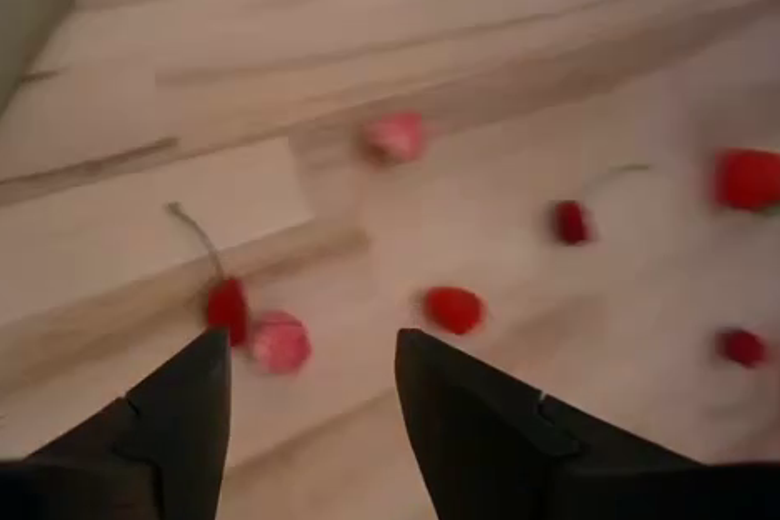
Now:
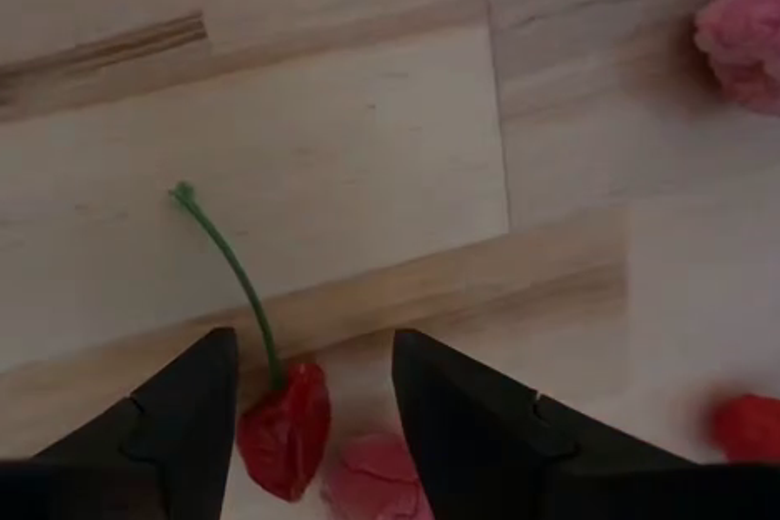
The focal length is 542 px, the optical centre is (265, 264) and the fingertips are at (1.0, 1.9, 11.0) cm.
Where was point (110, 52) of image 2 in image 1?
[139, 152]
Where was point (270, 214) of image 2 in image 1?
[212, 213]
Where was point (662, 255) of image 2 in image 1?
[381, 225]
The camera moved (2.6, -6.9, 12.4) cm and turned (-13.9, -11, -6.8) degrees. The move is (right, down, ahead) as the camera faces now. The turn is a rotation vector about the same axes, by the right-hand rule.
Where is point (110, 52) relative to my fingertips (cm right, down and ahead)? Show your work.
Same point in image 1: (139, 152)
Lens distortion: small
Corrected for the turn = (139, 152) rotated by (13.9, 11, 6.8) degrees = (262, 0)
Shift in x = 262 - 110 = 152 px
Pixels from centre = 262 - 265 = -3 px
Depth = (focal length * move right - pixels from centre * move ahead) / shift = (542 * 2.6 - (-3) * 12.4) / 152 = (1409.2 - (-37.2)) / 152 = 1446.4 / 152 = 9.5 cm
Right of the camera = (x - centre x) * depth / focal length = (110 - 265) * 9.5 / 542 = -2.7 cm
Down from the camera = (y - centre y) * depth / focal length = (52 - 264) * 9.5 / 542 = -3.7 cm
Offset = (right, down, depth) - fingertips = (-2.7, -3.7, 9.5) - (1.0, 1.9, 11.0) = (-3.7, -5.6, -1.5) cm
Between the fingers? no
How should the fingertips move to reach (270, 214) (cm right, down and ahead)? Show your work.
Same point in image 1: (212, 213)
Lens distortion: small
Corrected for the turn = (212, 213) rotated by (13.9, 11, 6.8) degrees = (332, 74)
Shift in y = 74 - 214 = -140 px
Pixels from centre = 74 - 264 = -190 px
Depth = (focal length * move down - pixels from centre * move ahead) / shift = (542 * (-6.9) - (-190) * 12.4) / (-140) = (-3739.8 - (-2356)) / (-140) = -1383.8 / (-140) = 9.9 cm
Right of the camera = (x - centre x) * depth / focal length = (270 - 265) * 9.9 / 542 = 0.1 cm
Down from the camera = (y - centre y) * depth / focal length = (214 - 264) * 9.9 / 542 = -0.9 cm
Offset = (right, down, depth) - fingertips = (0.1, -0.9, 9.9) - (1.0, 1.9, 11.0) = (-0.9, -2.8, -1.1) cm
Between the fingers? no
